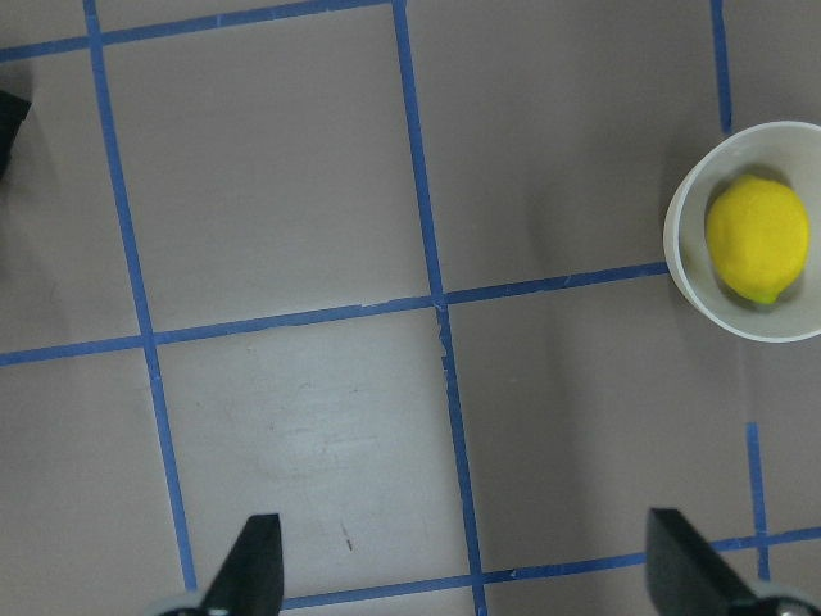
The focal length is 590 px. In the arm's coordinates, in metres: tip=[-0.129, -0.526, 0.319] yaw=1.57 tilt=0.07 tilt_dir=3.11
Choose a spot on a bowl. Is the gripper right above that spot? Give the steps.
Bowl: at (776, 150)
Going straight down, the gripper lands at: (432, 362)
Offset right in the image ≈ 0.253 m
Offset up in the image ≈ 0.155 m
Image right, in the arm's axes = (cos(yaw), sin(yaw)) = (cos(1.57), sin(1.57)) = (0.001, 1.000)
Image up, in the arm's axes = (-sin(yaw), cos(yaw)) = (-1.000, 0.001)
Move = offset right × image right + offset up × image up = 0.253 × (0.001, 1.000) + 0.155 × (-1.000, 0.001) = (-0.155, 0.253) m
Goal = tip + move = (-0.129, -0.526) + (-0.155, 0.253) = (-0.284, -0.273) m
Length of the move = √((-0.155)² + 0.253²) = 0.297 m
Lined up (within 0.02 m)? 0.297 ≥ 0.02, so no
